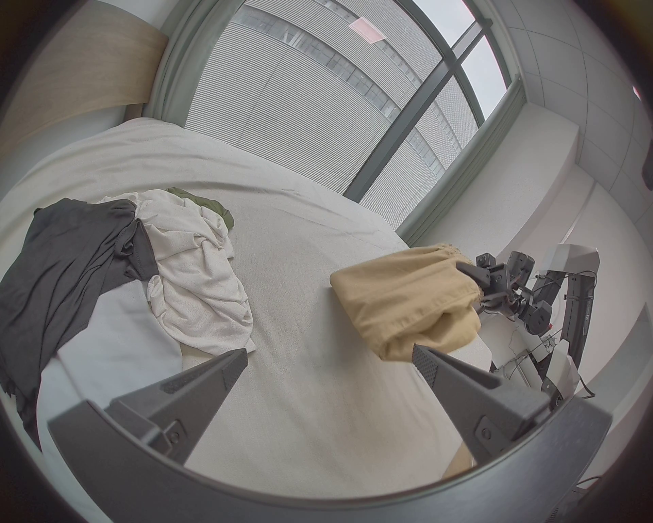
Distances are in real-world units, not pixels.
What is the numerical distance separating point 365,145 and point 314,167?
445 mm

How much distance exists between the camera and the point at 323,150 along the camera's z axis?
1123mm

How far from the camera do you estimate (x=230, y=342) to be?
7.56 inches

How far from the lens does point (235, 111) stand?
0.76m

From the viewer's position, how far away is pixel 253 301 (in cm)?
26.4

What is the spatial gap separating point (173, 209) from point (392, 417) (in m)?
0.50

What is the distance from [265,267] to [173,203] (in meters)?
0.22

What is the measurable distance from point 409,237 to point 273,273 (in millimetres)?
1823

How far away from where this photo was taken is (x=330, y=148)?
1.13 metres

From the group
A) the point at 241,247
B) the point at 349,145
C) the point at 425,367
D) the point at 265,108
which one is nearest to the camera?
the point at 425,367

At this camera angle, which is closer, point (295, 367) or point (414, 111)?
point (295, 367)

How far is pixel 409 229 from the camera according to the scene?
1.74m

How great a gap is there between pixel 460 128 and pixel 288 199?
185.5 centimetres

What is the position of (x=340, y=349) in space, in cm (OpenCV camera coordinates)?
(2.4, 15.3, 28.8)

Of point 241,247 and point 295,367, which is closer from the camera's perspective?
point 295,367

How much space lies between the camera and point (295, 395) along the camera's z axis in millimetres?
195

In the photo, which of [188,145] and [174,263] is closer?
[174,263]

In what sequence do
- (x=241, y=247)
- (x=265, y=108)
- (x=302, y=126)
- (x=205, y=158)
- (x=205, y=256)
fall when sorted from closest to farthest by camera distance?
(x=205, y=256)
(x=241, y=247)
(x=205, y=158)
(x=265, y=108)
(x=302, y=126)

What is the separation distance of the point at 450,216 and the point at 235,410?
2.24 m

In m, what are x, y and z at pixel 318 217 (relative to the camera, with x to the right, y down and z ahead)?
(-0.032, -0.170, 0.655)

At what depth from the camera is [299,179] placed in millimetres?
965

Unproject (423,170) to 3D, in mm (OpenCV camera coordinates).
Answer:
(899, -857, 1393)

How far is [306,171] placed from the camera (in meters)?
1.19
